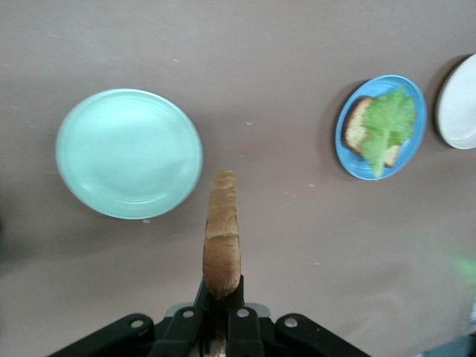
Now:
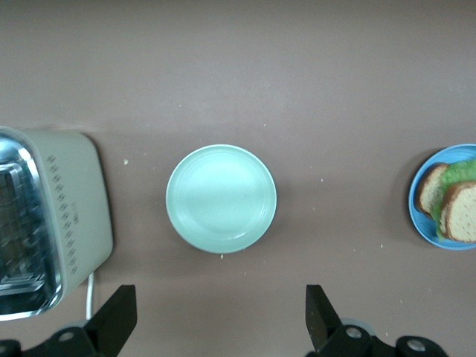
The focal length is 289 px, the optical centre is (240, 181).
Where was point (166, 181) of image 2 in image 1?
[55, 140]
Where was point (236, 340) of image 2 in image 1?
[175, 302]
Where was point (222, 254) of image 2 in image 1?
[145, 219]
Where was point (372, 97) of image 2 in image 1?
[297, 23]
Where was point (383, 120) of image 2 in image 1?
[310, 50]
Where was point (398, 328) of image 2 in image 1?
[326, 257]
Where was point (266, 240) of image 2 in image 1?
[194, 196]
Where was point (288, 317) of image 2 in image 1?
hidden
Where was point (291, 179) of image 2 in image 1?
[214, 125]
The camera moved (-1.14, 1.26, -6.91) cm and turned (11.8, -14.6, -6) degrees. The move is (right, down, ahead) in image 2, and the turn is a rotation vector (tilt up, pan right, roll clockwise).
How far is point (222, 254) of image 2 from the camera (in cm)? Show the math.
In image 1: (145, 219)
Lens distortion: small
With the camera's turn undone = (145, 219) rotated by (-11.8, 14.6, 6) degrees = (213, 272)
Shift in y = 272 - 254 = 18 px
Pixels from centre = 272 - 181 = 91 px
Depth = (focal length * move down - pixels from centre * move ahead) / shift = (289 * 1.26 - 91 * (-6.91)) / 18 = (364.14 - (-628.81)) / 18 = 992.95 / 18 = 55.2 cm
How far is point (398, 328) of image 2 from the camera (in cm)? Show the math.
In image 1: (326, 257)
Lens distortion: small
With the camera's turn undone = (326, 257) rotated by (-11.8, 14.6, 6) degrees = (413, 355)
Shift in y = 355 - 328 = 27 px
Pixels from centre = 355 - 181 = 174 px
Depth = (focal length * move down - pixels from centre * move ahead) / shift = (289 * 1.26 - 174 * (-6.91)) / 27 = (364.14 - (-1202.34)) / 27 = 1566.48 / 27 = 58.0 cm
